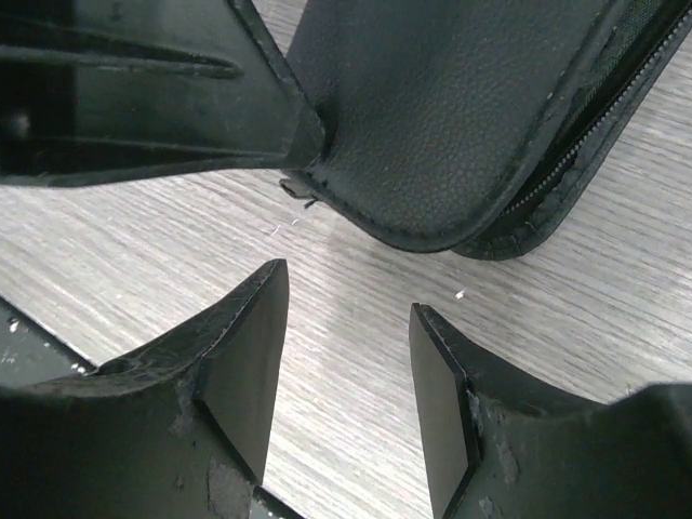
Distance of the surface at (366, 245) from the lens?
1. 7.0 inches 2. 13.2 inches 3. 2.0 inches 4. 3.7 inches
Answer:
1.
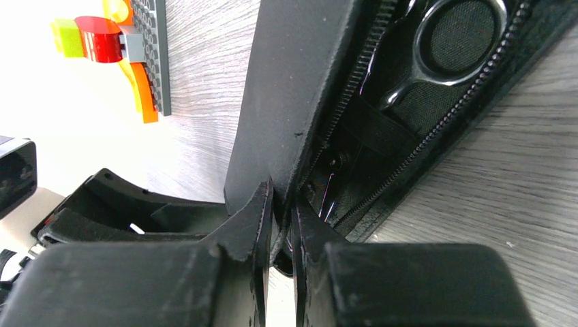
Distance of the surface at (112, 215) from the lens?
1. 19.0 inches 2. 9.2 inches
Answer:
2.
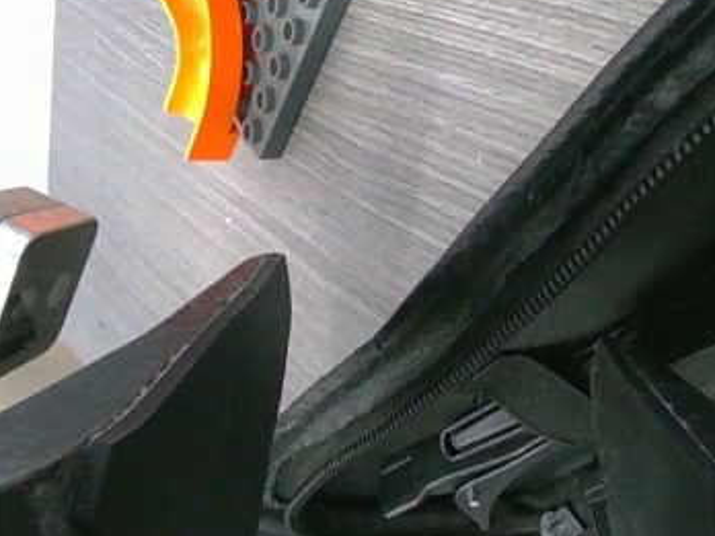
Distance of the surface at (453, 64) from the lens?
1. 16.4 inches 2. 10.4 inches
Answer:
2.
